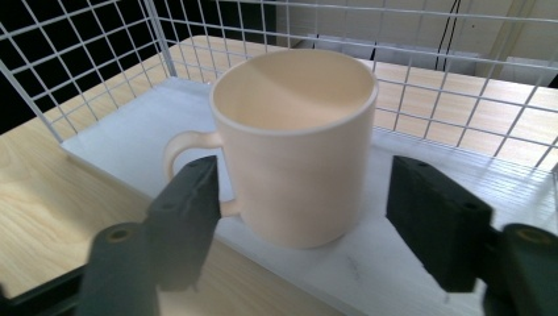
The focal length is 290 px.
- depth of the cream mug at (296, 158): 12.3 cm
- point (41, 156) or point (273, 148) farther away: point (41, 156)
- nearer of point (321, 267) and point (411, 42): point (321, 267)
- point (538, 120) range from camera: 26.3 cm
